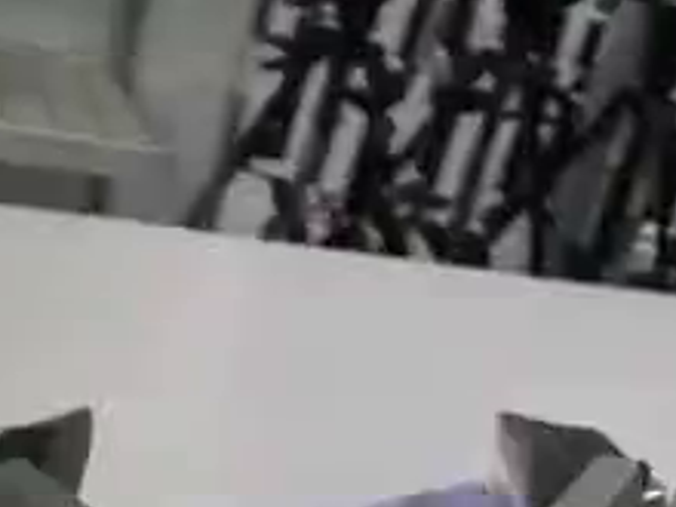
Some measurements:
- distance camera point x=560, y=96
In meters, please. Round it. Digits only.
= 1.68
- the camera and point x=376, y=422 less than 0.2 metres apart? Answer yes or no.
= No
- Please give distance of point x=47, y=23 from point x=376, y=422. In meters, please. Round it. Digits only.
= 0.96
